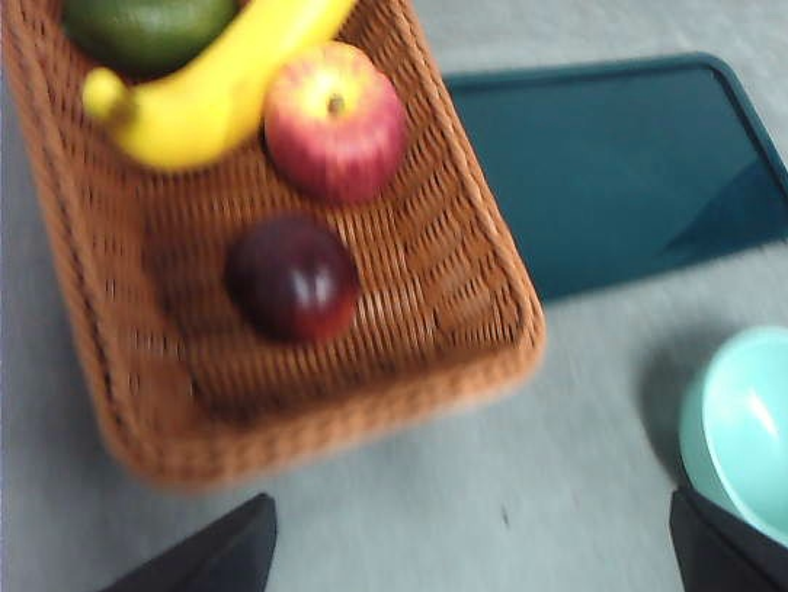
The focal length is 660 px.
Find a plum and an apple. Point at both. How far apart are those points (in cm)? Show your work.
Plum: pixel (292, 278), depth ≈ 28.6 cm
Apple: pixel (336, 121), depth ≈ 31.3 cm
Difference across the image ≈ 7.8 cm
Depth difference = 31.3 − 28.6 = 2.7 cm
Straight-line distance = √(difference across the image² + depth difference²) = √(7.8² + 2.7²) = 8.3 cm
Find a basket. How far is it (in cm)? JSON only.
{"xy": [480, 312], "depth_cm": 34.2}
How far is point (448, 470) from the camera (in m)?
0.349
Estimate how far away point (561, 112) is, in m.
0.458
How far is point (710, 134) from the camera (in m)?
0.498
